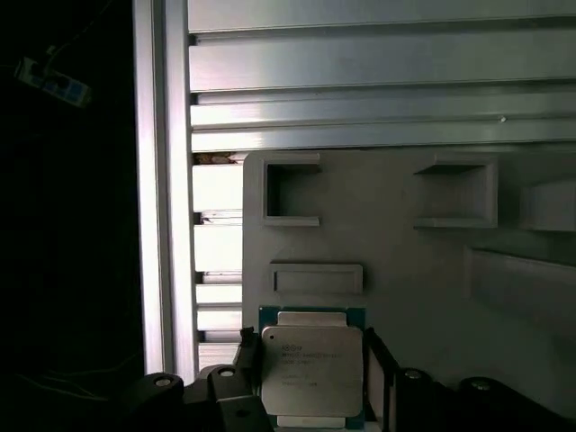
how far apart point [298, 290] and the cpu at pixel [311, 369]
In cm, please. Just the number.
=> 7.2
how far apart the grey fixture plate at pixel [404, 269] and point [87, 91]
In cm, please. Just the number.
=> 115.7
how far apart point [161, 119] and point [445, 112]
In cm, please. Just the number.
=> 18.7
